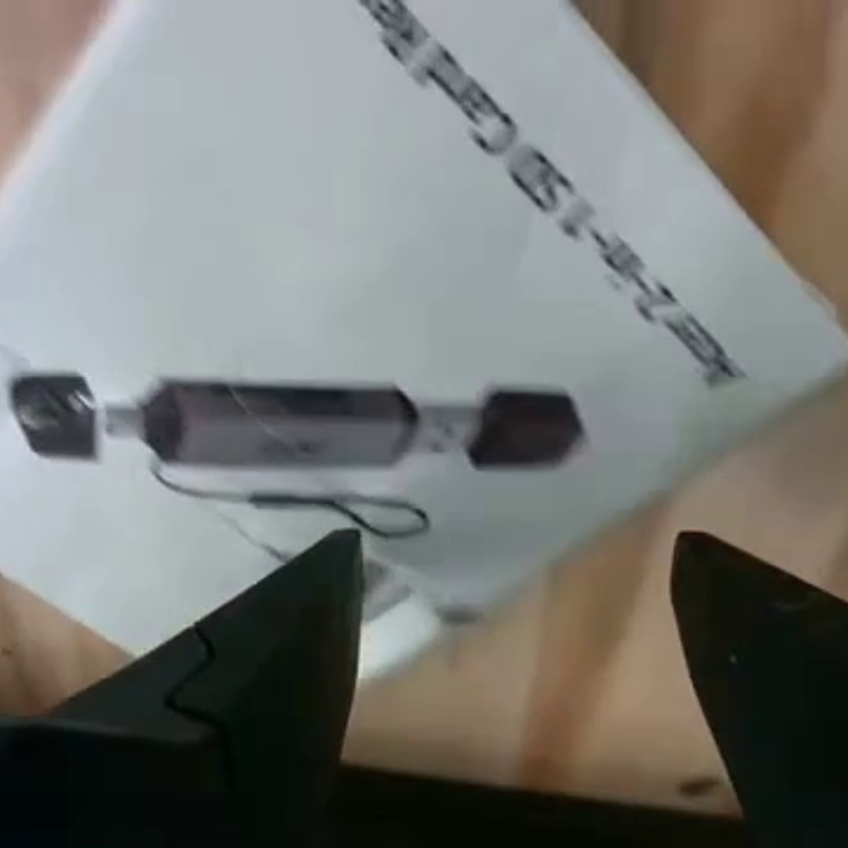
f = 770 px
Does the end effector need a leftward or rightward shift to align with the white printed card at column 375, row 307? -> I'd say left.
